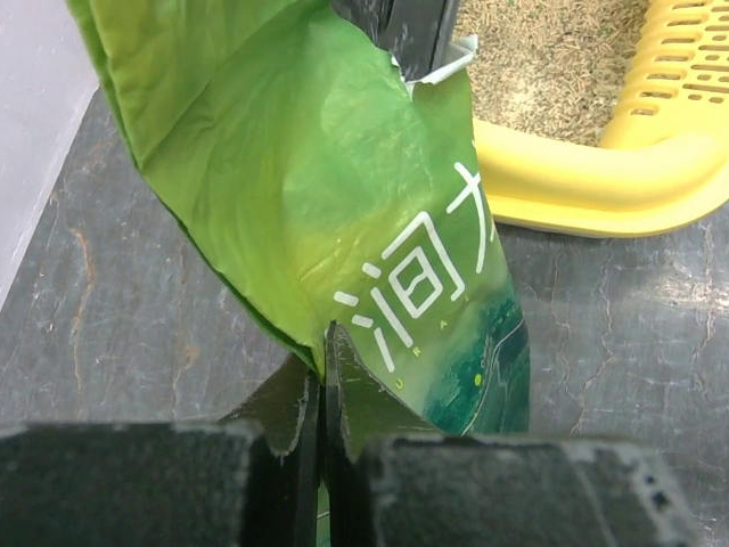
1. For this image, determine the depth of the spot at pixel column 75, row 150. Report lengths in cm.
I'd say 55.2cm.
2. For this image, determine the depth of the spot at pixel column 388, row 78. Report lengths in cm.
Approximately 15.9cm.
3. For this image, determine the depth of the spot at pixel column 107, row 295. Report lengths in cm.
48.1cm.
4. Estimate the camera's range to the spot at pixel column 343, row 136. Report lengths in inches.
5.9in.
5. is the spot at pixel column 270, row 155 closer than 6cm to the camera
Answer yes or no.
no
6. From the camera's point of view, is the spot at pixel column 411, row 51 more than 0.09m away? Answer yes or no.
yes
